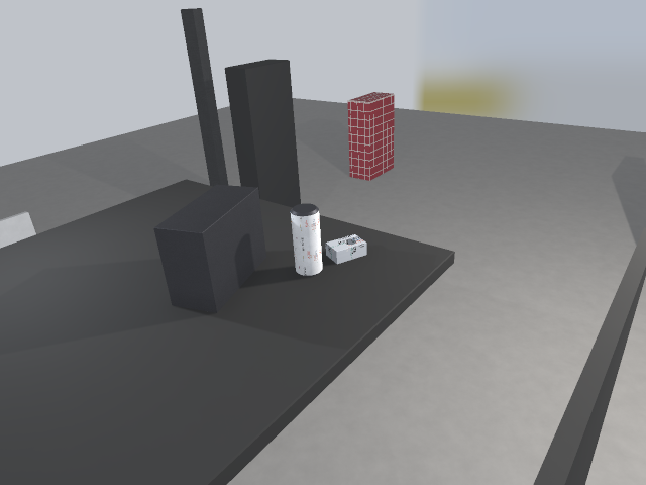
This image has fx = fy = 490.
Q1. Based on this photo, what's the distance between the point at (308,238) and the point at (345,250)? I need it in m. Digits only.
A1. 0.107

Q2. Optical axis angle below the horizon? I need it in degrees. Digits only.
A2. 27

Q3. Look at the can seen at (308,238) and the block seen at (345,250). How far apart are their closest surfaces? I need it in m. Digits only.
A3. 0.032

